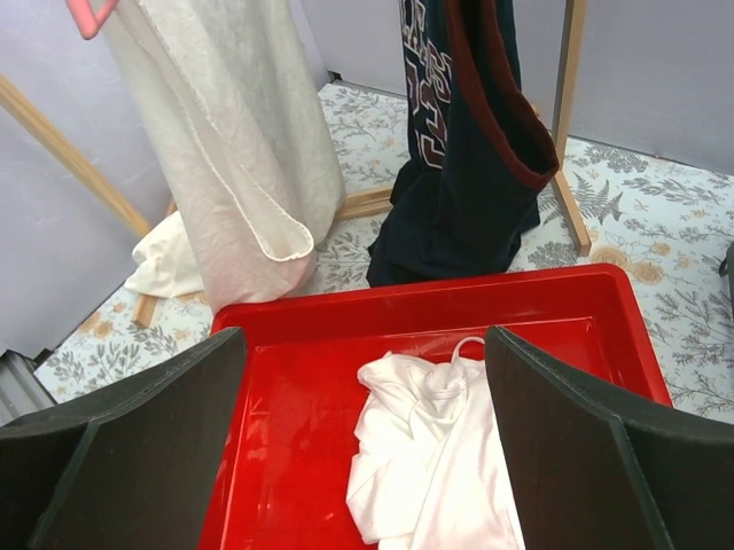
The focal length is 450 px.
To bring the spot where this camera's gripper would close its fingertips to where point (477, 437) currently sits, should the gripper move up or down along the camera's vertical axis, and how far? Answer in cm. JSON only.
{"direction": "down", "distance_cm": 12.2}

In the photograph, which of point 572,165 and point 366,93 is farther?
point 366,93

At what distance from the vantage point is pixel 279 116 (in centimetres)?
47.3

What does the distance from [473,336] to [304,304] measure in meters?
0.191

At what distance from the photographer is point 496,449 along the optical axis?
40.2cm

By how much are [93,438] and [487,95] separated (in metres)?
0.307

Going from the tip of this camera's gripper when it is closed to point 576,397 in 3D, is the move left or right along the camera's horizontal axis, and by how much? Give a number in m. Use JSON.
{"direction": "right", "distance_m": 0.042}

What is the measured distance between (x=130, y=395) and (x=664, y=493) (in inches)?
3.54

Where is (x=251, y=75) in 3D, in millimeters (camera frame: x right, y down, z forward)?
(-104, -184, 401)

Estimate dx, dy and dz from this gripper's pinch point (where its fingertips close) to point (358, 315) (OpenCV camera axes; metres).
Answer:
(-0.009, 0.021, 0.355)

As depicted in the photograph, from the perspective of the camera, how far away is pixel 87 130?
63.4cm

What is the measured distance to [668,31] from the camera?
0.493 meters

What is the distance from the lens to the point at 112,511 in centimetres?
7.3

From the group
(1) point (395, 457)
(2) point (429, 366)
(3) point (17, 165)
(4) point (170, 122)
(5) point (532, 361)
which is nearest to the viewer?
(5) point (532, 361)

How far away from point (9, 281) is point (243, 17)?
1.749 ft

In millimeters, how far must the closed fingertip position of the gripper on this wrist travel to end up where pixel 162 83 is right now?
259

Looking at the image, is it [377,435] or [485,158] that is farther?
[377,435]

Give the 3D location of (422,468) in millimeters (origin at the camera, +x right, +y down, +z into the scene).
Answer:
(51, 173, 412)

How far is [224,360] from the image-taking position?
0.127m

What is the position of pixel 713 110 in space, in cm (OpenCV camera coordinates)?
(40.5, -19.9, 52.1)

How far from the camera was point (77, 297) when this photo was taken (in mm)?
723

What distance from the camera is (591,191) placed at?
582mm

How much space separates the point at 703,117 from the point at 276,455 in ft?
2.079

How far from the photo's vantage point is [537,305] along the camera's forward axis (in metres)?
0.474

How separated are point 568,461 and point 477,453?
13.28 inches

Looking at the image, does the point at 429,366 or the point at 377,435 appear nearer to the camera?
the point at 377,435

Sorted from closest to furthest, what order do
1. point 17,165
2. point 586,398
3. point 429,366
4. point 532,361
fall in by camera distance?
point 586,398 → point 532,361 → point 429,366 → point 17,165
